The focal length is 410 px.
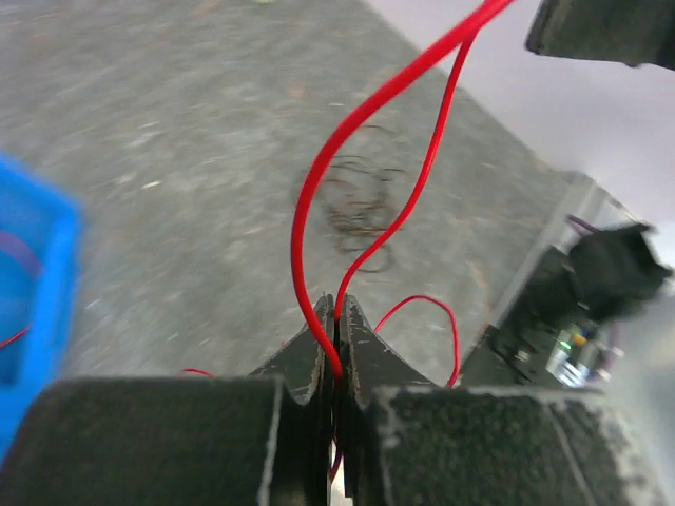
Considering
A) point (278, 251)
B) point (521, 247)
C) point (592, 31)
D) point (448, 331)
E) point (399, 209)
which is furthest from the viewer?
point (521, 247)

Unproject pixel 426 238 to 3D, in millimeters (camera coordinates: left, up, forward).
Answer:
(-99, 18, 498)

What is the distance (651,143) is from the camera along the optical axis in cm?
60.2

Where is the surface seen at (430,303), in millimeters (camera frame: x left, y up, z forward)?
(-96, -54, 457)

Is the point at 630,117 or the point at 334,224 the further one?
the point at 630,117

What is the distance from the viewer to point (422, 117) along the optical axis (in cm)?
60.4

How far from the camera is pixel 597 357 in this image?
500 mm

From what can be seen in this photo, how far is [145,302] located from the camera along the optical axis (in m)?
0.354

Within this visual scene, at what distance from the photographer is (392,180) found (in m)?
0.523

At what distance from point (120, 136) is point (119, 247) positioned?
0.127m

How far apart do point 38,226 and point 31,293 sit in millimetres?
54

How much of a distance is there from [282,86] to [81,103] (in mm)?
228

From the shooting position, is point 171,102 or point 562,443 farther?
point 171,102

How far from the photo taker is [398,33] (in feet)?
2.249

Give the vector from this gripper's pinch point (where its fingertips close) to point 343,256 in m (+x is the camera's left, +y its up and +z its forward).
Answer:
(-0.002, 0.017, 0.296)

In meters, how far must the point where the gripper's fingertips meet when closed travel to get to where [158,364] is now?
0.248

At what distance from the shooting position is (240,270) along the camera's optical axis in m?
0.397

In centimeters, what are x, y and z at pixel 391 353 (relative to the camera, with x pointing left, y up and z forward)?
(-1.1, -2.2, 9.3)

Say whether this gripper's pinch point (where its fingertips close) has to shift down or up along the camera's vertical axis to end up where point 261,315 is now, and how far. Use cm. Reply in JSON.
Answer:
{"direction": "down", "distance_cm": 3.8}

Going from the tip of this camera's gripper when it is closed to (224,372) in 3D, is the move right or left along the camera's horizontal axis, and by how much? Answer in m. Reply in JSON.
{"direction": "left", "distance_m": 0.100}

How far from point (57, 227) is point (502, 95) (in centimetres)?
65.3

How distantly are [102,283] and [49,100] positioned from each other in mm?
208

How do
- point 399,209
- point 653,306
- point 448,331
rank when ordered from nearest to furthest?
1. point 448,331
2. point 399,209
3. point 653,306

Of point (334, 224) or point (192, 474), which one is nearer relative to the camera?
point (192, 474)

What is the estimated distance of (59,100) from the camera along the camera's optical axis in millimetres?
413

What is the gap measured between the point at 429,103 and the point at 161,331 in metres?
0.494

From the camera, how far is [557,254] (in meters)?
0.559
